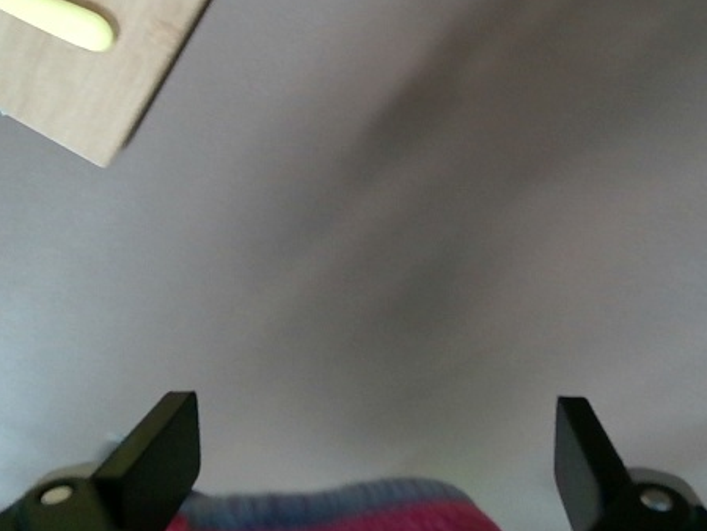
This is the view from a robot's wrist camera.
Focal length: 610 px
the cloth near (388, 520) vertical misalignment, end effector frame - Down: 0.04 m.
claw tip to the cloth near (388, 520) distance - 0.05 m.
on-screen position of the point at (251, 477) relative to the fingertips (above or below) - Below.
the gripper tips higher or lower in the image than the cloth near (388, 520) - Higher.
